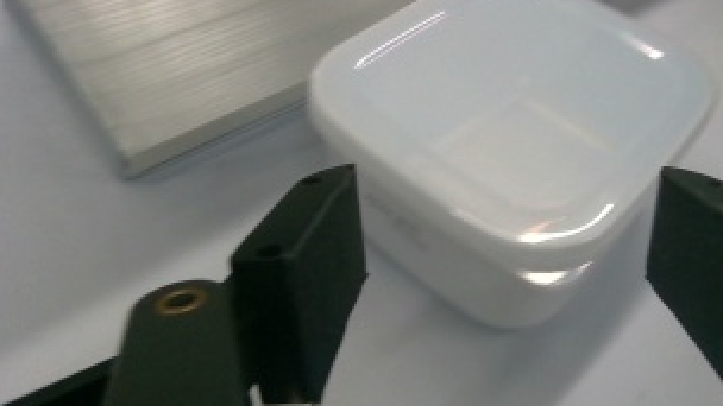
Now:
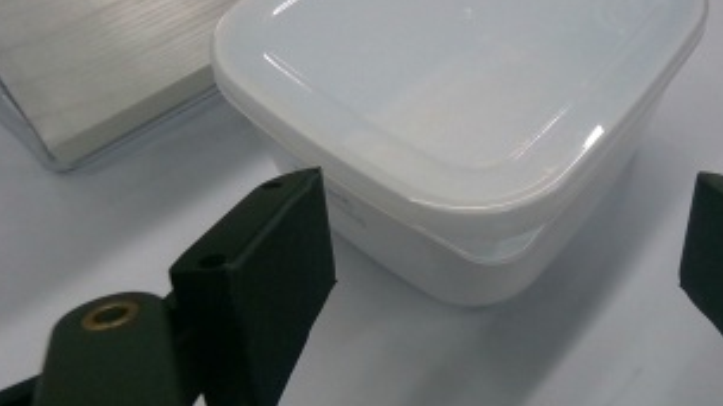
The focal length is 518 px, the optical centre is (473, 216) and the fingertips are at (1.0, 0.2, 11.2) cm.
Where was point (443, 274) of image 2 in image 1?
[485, 296]
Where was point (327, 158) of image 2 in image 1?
[391, 176]
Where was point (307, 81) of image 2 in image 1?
[390, 114]
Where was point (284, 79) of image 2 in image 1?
[370, 110]
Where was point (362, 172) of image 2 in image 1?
[420, 190]
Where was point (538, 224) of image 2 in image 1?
[579, 262]
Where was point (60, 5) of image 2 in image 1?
[129, 29]
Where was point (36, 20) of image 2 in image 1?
[108, 39]
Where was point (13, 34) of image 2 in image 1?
[88, 50]
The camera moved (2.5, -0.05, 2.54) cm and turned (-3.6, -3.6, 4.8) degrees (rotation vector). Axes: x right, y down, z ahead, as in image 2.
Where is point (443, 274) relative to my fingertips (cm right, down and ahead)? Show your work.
Same point in image 1: (485, 296)
Lens distortion: small
With the camera's turn undone = (485, 296) rotated by (3.6, 3.6, -4.8) degrees = (523, 261)
Disparity in x = 523 - 443 = 80 px
Pixels from centre = 523 - 473 = 50 px
Depth = (focal length * move right - pixels from centre * move ahead) / disparity = (518 * 2.5 - 50 * 2.54) / 80 = (1295 - 127) / 80 = 1168 / 80 = 14.6 cm
Right of the camera = (x - centre x) * depth / focal length = (443 - 473) * 14.6 / 518 = -0.8 cm
Down from the camera = (y - centre y) * depth / focal length = (274 - 216) * 14.6 / 518 = 1.6 cm
From the fingertips = (right, down, depth) - fingertips = (-0.8, 1.6, 14.6) - (1.0, 0.2, 11.2) = (-1.8, 1.4, 3.4) cm
Would the fingertips close on that exact spot? no
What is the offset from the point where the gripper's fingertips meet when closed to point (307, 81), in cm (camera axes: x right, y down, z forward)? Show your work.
Same point in image 1: (390, 114)
Lens distortion: small
With the camera's turn undone = (390, 114) rotated by (3.6, 3.6, -4.8) degrees = (413, 87)
Disparity in x = 413 - 307 = 106 px
Pixels from centre = 413 - 473 = -60 px
Depth = (focal length * move right - pixels from centre * move ahead) / disparity = (518 * 2.5 - (-60) * 2.54) / 106 = (1295 - (-152.4)) / 106 = 1447.4 / 106 = 13.7 cm
Right of the camera = (x - centre x) * depth / focal length = (307 - 473) * 13.7 / 518 = -4.4 cm
Down from the camera = (y - centre y) * depth / focal length = (81 - 216) * 13.7 / 518 = -3.6 cm
From the fingertips = (right, down, depth) - fingertips = (-4.4, -3.6, 13.7) - (1.0, 0.2, 11.2) = (-5.4, -3.8, 2.5) cm
Would the fingertips close on that exact spot? no
